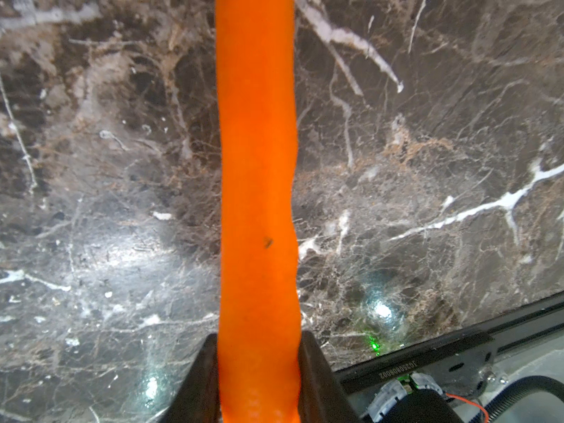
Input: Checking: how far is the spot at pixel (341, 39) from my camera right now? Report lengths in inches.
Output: 4.5 in.
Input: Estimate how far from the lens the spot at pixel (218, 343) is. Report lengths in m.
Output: 0.076 m.
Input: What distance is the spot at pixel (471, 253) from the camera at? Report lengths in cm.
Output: 19.5 cm.
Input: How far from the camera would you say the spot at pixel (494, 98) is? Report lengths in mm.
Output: 155 mm.
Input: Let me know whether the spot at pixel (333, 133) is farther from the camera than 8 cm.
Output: Yes.
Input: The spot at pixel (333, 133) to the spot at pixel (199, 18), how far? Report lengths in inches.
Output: 3.1 in.
